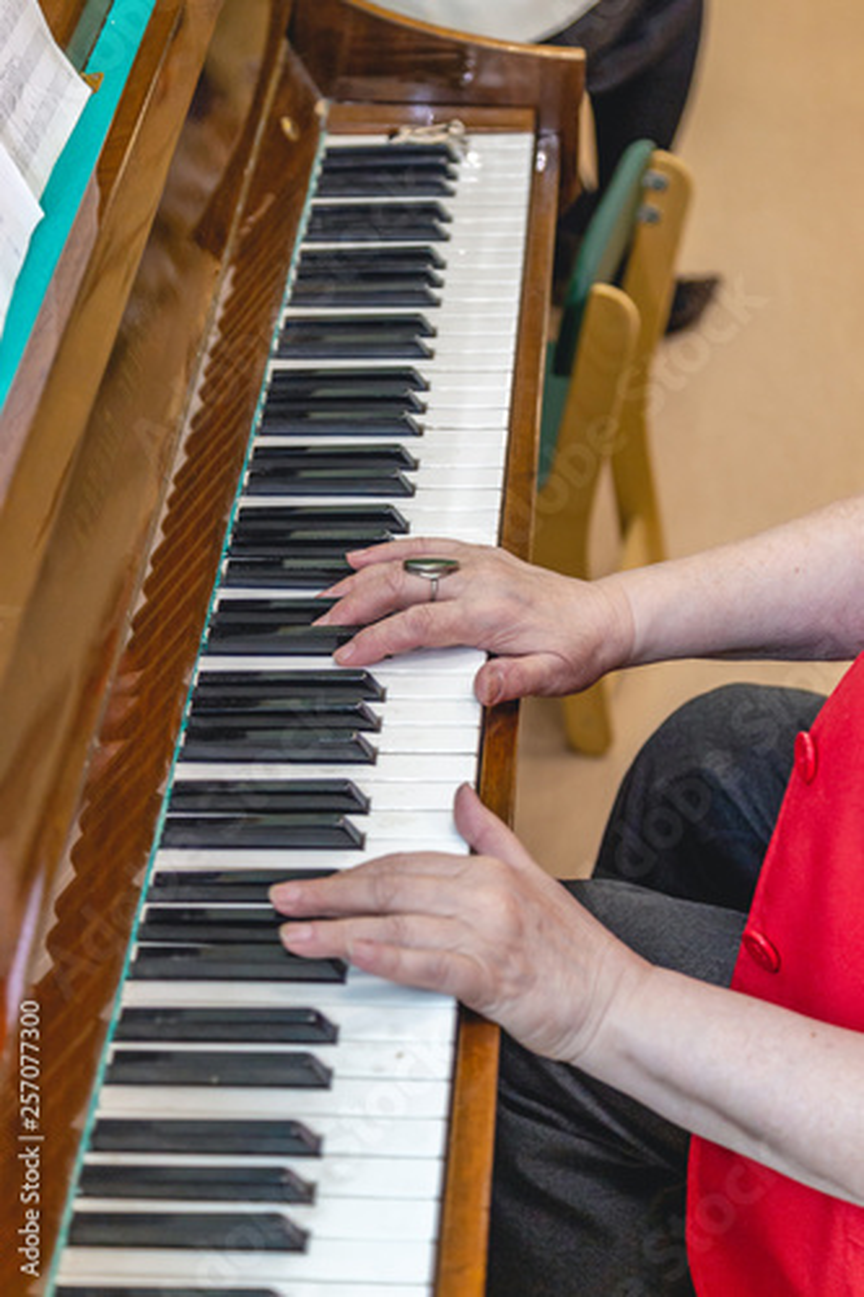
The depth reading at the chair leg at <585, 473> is 140.4 cm.
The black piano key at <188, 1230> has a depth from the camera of 87.3 cm.
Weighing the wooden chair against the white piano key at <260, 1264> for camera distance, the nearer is the white piano key.
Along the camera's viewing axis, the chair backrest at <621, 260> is 141.6 cm out.
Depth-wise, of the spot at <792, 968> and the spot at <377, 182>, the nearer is the spot at <792, 968>.
